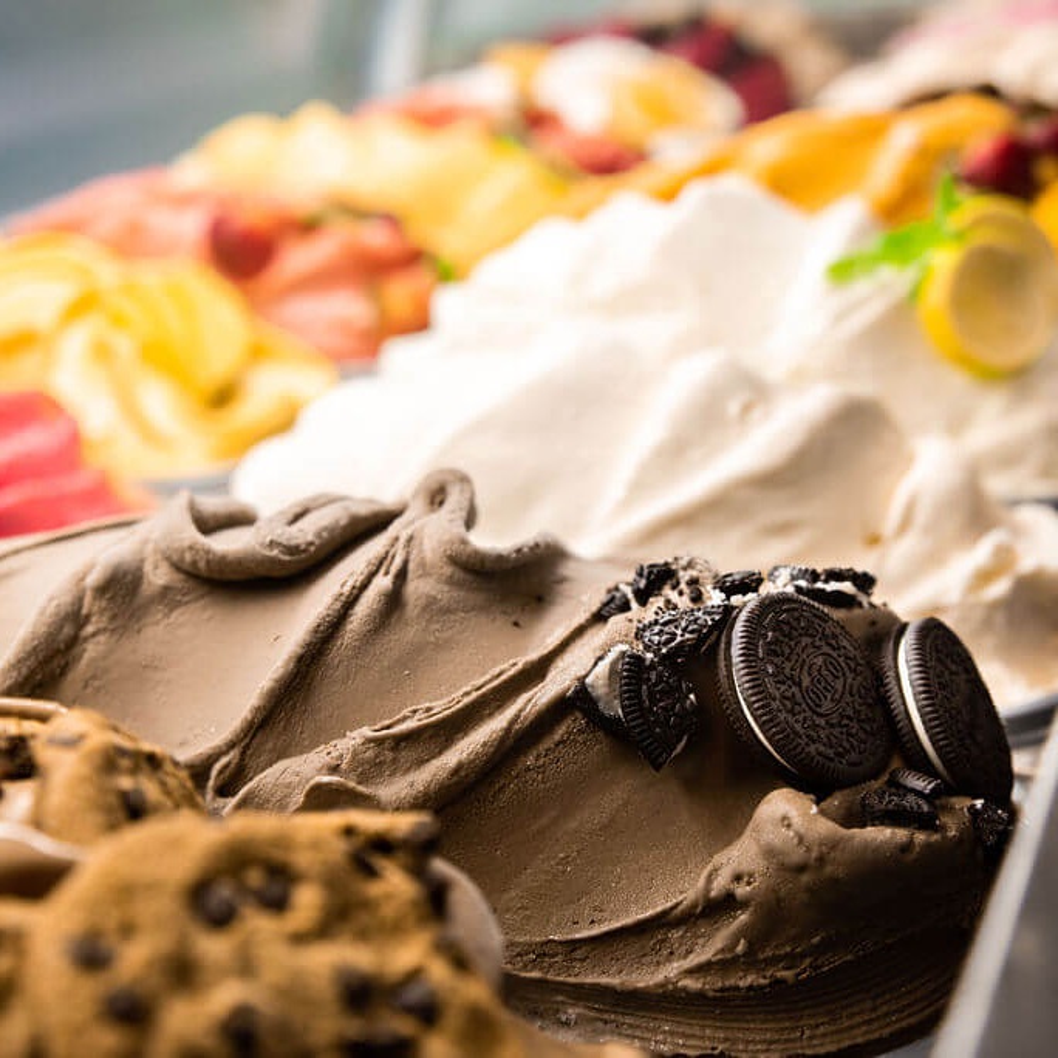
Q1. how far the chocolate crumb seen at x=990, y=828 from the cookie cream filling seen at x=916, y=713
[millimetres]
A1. It comes to 28 millimetres.

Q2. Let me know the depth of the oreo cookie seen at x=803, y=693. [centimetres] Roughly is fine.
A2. About 43 centimetres.

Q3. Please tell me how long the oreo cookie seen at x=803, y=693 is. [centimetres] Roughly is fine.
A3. 4 centimetres end to end.

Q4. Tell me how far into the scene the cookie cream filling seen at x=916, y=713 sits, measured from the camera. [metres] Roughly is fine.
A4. Its depth is about 0.44 metres.

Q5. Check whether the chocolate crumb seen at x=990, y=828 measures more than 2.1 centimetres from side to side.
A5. No.

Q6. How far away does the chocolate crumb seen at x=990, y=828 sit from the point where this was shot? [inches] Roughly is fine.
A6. 17 inches or so.

